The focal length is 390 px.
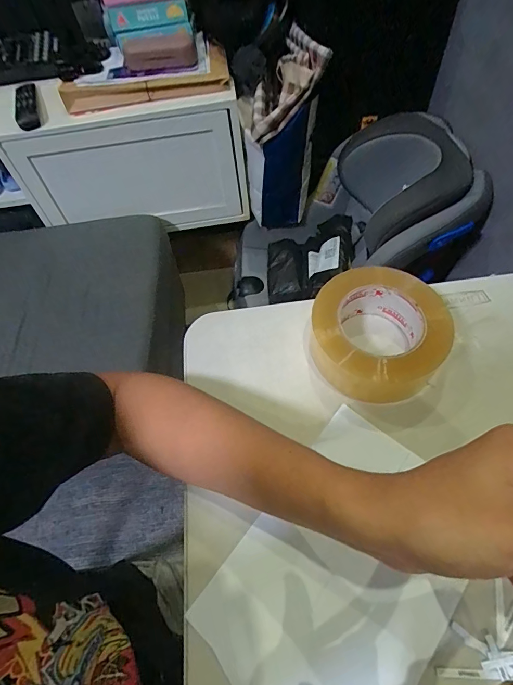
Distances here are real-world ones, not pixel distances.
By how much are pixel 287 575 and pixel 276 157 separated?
96.3cm

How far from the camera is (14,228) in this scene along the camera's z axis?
1.10 metres

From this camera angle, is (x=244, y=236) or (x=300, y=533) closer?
(x=300, y=533)

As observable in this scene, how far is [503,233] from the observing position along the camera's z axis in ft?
2.57

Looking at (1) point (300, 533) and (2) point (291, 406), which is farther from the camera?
(2) point (291, 406)

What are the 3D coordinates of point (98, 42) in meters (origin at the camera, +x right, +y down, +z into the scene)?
(-0.382, -0.726, 0.938)

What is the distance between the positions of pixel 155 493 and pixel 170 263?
73.0 cm

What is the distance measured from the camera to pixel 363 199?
110.5cm

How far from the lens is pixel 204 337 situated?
432mm

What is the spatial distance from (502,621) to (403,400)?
176 mm

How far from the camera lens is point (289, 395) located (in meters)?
0.38

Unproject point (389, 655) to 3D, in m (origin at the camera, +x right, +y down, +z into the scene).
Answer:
(0.094, 0.221, 0.274)

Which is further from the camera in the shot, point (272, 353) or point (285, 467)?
point (272, 353)

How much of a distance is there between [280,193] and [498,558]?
1.07m

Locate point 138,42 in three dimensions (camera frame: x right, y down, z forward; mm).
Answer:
(-267, -676, 875)

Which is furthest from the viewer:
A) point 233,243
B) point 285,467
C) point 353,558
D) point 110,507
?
point 233,243

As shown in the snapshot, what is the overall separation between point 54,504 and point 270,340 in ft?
3.09

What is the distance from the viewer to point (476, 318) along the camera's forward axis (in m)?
0.41

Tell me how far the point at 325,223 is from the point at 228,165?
335 millimetres

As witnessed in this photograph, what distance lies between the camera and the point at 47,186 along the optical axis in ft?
3.43

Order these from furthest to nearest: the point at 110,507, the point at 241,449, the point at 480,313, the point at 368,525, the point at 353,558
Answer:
1. the point at 110,507
2. the point at 480,313
3. the point at 353,558
4. the point at 241,449
5. the point at 368,525

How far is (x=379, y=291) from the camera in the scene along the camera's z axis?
39.1 cm

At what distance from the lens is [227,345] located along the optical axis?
0.42 metres
